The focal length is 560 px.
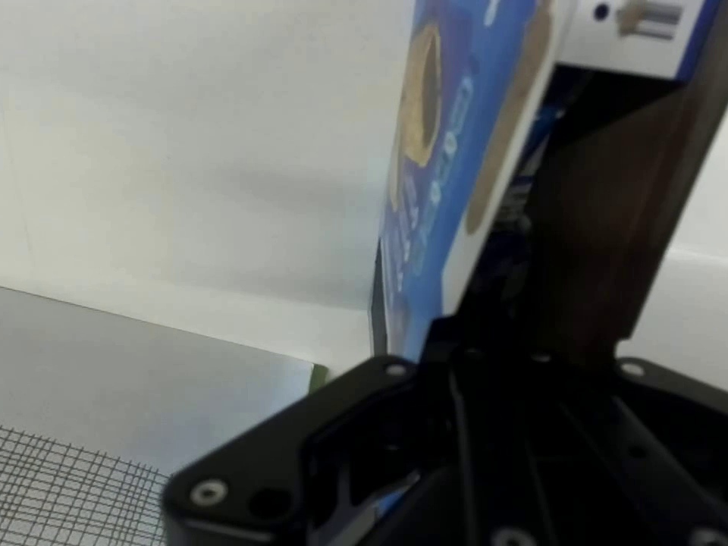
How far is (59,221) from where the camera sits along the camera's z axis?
0.935ft

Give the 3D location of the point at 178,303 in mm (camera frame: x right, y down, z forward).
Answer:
(-104, 17, 313)

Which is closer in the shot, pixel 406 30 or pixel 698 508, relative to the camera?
pixel 698 508

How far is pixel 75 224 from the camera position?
0.29 metres

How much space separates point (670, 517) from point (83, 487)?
231mm

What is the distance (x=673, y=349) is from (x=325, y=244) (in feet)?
0.72

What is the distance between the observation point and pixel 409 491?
90 millimetres

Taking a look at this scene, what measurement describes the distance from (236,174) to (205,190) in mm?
19

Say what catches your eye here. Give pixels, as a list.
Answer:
- sachet [521, 194]

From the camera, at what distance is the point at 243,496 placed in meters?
0.09

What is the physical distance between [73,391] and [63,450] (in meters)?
0.03

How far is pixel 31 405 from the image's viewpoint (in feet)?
0.81

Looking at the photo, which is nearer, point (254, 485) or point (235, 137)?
point (254, 485)

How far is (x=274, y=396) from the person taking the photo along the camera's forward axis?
30.8cm

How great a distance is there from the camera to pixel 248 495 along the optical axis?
0.09 meters

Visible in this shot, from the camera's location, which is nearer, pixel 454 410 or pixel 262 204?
pixel 454 410

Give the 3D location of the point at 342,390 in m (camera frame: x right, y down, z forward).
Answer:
(-0.004, 0.024, 0.112)

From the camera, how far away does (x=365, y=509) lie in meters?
0.12
